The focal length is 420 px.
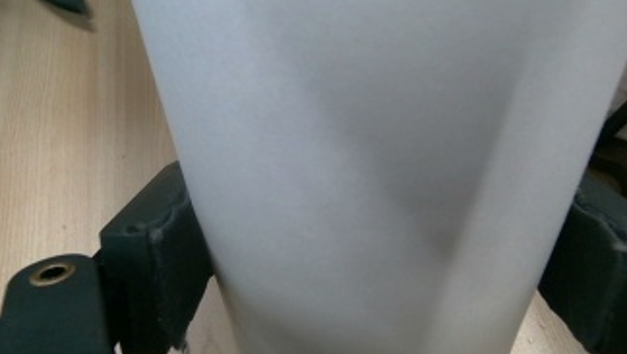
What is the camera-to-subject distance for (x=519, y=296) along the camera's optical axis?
71 millimetres

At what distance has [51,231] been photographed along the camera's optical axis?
20.6cm

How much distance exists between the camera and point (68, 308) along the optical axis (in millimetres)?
59

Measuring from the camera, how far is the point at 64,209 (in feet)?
0.69

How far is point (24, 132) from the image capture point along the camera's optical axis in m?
0.23

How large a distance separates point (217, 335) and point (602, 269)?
0.15 m

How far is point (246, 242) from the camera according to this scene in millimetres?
65

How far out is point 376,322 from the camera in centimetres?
6.7

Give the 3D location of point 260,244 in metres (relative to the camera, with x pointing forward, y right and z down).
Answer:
(0.064, -0.008, 0.010)

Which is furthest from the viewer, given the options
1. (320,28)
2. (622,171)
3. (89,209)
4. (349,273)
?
(89,209)

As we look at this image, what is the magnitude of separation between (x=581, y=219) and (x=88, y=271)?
82 mm

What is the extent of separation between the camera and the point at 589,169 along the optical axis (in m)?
0.19

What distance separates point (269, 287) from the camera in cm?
6.9

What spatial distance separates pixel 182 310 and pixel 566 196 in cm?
6.6

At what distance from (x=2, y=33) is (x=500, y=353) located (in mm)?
329

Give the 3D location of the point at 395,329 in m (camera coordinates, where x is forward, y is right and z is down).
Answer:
(0.067, 0.013, 0.024)

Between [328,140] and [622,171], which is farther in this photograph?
[622,171]

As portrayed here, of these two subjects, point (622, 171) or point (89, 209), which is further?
point (89, 209)

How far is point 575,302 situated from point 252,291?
57 mm

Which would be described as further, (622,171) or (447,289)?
(622,171)

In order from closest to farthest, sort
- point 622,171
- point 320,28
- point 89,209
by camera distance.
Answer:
point 320,28 → point 622,171 → point 89,209

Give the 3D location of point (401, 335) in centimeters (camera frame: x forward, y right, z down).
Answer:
(6.8, 1.4, 2.5)

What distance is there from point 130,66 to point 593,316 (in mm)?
251
